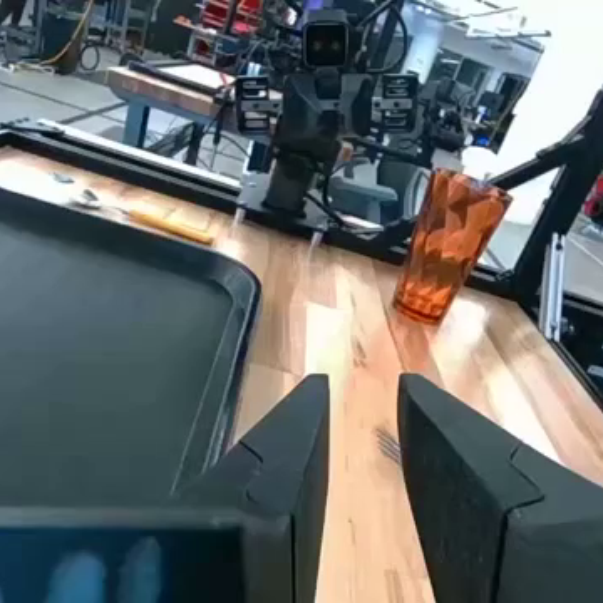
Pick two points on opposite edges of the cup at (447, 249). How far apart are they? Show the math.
Actual size: about 7.3 cm
Edge pixels: (415, 233), (475, 263)
Apparent size = sqrt((475 - 415)^2 + (263 - 233)^2) = 67 px
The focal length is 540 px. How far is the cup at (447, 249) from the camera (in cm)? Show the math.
Depth = focal length * actual size / apparent size = 540 * 7.3 / 67 = 58.8 cm
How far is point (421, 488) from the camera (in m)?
0.089
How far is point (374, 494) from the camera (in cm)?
34.1
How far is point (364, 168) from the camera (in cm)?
221.3
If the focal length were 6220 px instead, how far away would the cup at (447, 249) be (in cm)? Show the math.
Depth = focal length * actual size / apparent size = 6220 * 7.3 / 67 = 677.7 cm
